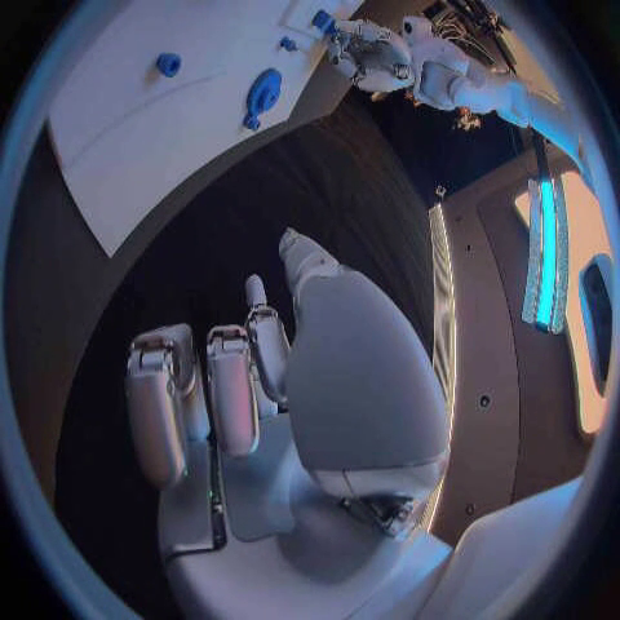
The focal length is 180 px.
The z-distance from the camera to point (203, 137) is 14.5 cm.
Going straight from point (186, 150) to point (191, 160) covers 2.1 cm.
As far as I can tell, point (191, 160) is 15.6 cm from the camera.
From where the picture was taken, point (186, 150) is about 13.6 cm away.
